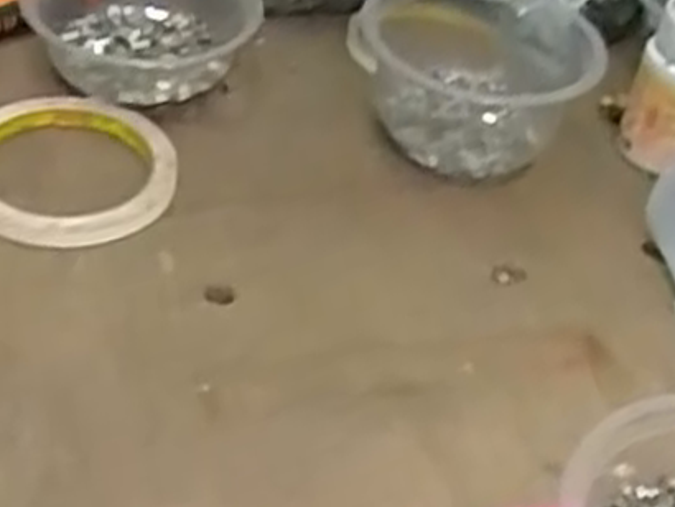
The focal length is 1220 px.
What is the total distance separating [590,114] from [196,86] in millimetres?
200

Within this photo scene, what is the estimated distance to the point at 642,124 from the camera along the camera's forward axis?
603 millimetres

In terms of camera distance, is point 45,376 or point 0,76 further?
point 0,76

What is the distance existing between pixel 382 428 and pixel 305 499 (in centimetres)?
4.5

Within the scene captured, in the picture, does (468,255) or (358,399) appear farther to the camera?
(468,255)

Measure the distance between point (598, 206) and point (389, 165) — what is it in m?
0.101

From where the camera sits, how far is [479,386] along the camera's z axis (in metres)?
0.495

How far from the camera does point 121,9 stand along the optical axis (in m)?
0.624

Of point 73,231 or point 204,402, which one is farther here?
point 73,231

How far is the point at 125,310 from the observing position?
1.607 feet

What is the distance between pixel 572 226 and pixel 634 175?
5.5cm

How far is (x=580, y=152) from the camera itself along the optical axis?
604 mm

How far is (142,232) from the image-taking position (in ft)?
1.728

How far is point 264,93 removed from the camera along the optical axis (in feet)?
2.042

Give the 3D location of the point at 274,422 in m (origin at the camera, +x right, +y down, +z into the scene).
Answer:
(-0.023, 0.062, 0.457)

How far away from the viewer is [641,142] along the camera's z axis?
606 millimetres

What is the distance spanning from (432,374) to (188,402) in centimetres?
9.9

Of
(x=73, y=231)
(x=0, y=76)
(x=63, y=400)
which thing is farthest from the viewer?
(x=0, y=76)

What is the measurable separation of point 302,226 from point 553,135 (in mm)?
146

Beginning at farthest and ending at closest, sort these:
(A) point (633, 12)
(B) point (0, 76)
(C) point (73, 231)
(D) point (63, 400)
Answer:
(A) point (633, 12) > (B) point (0, 76) > (C) point (73, 231) > (D) point (63, 400)

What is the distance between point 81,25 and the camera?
611mm

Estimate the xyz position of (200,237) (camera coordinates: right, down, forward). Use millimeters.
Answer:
(-60, -7, 533)

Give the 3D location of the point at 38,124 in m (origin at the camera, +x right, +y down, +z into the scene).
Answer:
(-0.140, -0.061, 0.570)
